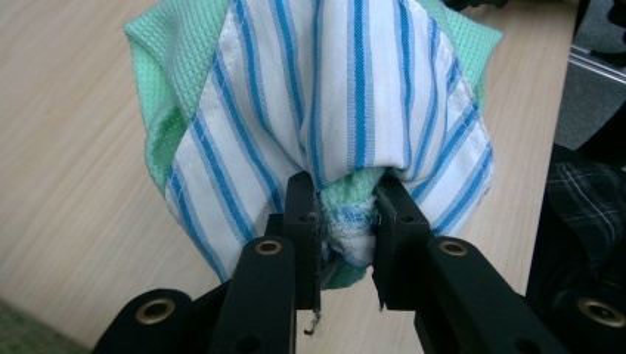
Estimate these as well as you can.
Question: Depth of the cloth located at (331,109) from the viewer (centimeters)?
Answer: 8.2 cm.

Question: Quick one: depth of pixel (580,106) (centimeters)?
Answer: 111.7 cm.

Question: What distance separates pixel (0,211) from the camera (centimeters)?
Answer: 24.3 cm.

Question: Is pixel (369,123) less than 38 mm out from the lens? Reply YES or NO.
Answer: NO.

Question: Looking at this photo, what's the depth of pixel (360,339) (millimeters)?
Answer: 231 mm.

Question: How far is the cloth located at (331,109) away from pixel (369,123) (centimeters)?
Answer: 1.0 cm.

